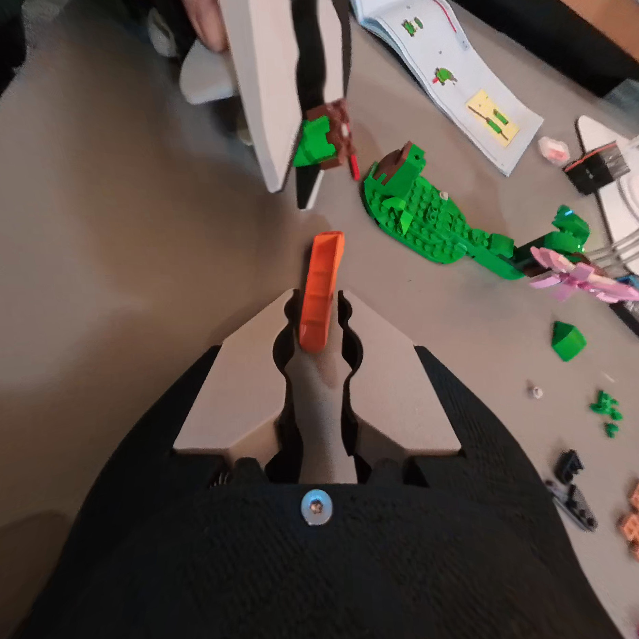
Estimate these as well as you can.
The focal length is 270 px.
which one closer to camera, the spot at pixel x=180, y=43 or the spot at pixel x=258, y=100?
The spot at pixel x=258, y=100.
For the spot at pixel x=334, y=297 and the spot at pixel x=52, y=405, which is farther from the camera?
The spot at pixel x=334, y=297.
Is the spot at pixel x=18, y=258 more than 20 centimeters from where the picture was taken? Reply YES or NO.
NO.
how far the spot at pixel x=258, y=100 from the spot at pixel x=180, y=43
Measure in cm. Round it.
~7 centimeters.
Is the spot at pixel x=621, y=77 nearer the camera than the spot at pixel x=69, y=459, or is it the reverse?
The spot at pixel x=69, y=459.
Judging from the image, how far is the spot at pixel x=52, y=405 from the spot at pixel x=334, y=297, in cm? Round it.
~14 centimeters.
How distant is the spot at pixel x=18, y=258 from the spot at pixel x=69, y=459, in cm? Round it.
~9 centimeters.
